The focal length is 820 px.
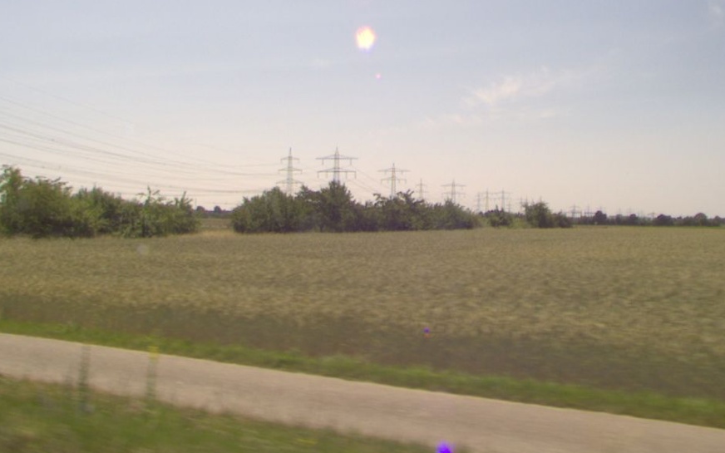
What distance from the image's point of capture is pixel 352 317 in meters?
15.7

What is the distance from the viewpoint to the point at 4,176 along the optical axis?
5409cm

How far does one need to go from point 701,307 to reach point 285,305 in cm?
794

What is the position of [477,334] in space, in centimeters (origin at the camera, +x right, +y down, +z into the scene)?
(185, 164, 1301)

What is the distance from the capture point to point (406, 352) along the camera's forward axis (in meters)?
13.8

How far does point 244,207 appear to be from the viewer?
235ft

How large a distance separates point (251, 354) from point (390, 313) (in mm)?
2618

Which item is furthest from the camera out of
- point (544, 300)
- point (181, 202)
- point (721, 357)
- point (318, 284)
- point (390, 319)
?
point (181, 202)

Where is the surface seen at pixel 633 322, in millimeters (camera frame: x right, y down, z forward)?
(4361, 1477, 13013)

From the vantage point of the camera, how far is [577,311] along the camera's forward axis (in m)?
15.0

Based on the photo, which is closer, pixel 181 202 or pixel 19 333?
pixel 19 333

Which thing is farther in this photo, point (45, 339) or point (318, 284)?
point (318, 284)

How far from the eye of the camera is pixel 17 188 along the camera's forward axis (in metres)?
54.2

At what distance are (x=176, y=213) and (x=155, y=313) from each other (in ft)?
185

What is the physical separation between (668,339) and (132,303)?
10928mm

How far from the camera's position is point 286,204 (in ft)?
244

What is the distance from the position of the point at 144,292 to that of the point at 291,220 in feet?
194

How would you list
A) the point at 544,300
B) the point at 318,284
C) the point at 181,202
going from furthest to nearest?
the point at 181,202
the point at 318,284
the point at 544,300

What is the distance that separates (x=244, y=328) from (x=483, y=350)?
4.97 metres

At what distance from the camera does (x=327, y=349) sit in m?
14.9

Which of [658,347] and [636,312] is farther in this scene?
[636,312]

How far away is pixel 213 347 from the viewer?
50.2 feet

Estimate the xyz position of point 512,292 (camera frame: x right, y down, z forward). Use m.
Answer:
(3.26, 1.37, 17.65)
